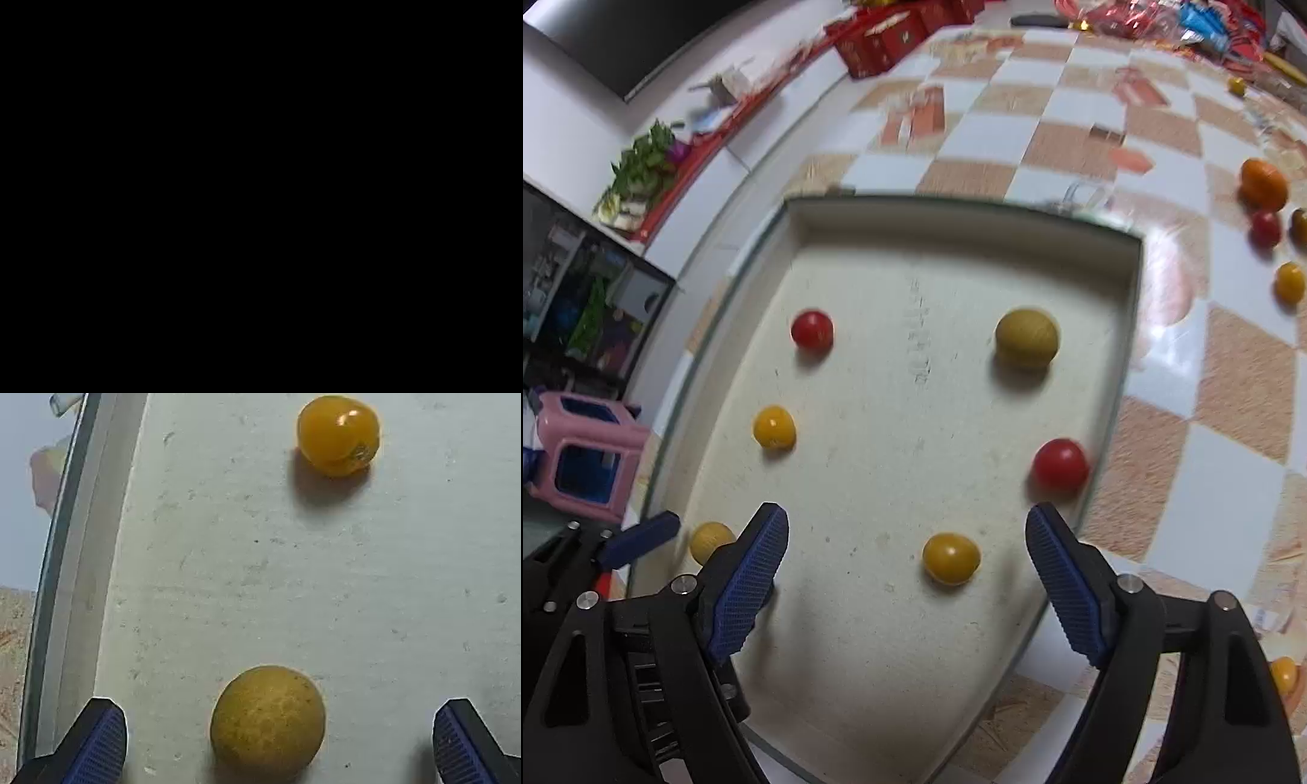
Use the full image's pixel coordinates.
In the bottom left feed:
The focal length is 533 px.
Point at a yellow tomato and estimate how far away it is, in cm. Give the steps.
Location: (338, 436)
Opposite edges: (296, 437), (380, 437)
Apparent span = 380 − 296 = 84 px
Real span ≈ 2.2 cm
Depth = focal length × real span ÷ apparent span = 533 × 2.2 ÷ 84 = 14.0 cm
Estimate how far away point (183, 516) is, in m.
0.147
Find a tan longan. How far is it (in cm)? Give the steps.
Location: (268, 718)
Opposite edges: (246, 780), (290, 669)
Apparent span = √((290 − 246)² + (780 − 669)²) = 119 px
Real span ≈ 2.6 cm
Depth = focal length × real span ÷ apparent span = 533 × 2.6 ÷ 119 = 11.6 cm
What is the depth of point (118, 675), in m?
0.136
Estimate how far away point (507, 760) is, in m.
0.089
